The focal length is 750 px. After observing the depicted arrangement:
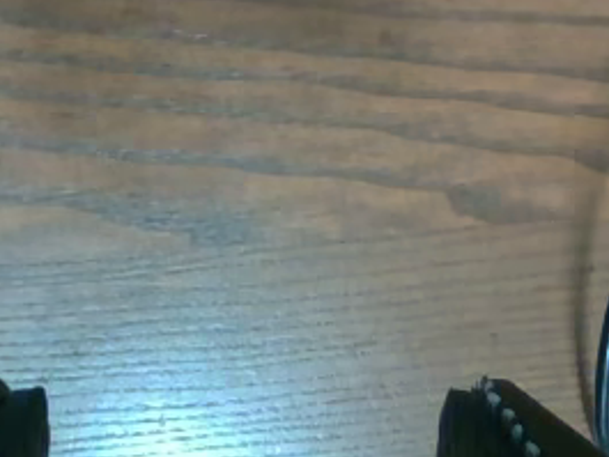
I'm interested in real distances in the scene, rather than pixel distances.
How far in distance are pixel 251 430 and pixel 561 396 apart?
0.102m

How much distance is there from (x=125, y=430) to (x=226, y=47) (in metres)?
0.114

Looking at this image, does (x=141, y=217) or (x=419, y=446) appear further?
(x=419, y=446)

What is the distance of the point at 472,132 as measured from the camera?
230 mm

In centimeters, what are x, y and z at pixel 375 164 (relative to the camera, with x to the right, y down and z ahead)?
(2.1, -1.9, 22.4)

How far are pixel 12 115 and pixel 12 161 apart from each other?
0.49 inches

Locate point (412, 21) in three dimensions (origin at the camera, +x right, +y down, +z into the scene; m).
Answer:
(0.032, -0.061, 0.219)

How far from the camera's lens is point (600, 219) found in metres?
0.246

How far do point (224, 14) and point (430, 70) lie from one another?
6.4 cm

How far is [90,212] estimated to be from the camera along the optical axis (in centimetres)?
20.5

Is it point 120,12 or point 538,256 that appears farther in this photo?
point 538,256

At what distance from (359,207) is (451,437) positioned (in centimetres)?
12.8

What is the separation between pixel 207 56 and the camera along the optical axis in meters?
0.206

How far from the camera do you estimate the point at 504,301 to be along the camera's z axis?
24.2 centimetres

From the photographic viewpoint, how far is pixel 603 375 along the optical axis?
0.820ft

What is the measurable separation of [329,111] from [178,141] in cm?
4.5

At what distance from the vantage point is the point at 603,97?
24.0 centimetres

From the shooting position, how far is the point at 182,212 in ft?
0.693

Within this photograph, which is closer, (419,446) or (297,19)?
(297,19)

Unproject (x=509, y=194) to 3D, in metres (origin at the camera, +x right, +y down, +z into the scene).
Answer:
(0.063, -0.011, 0.237)

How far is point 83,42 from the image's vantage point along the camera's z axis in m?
0.196
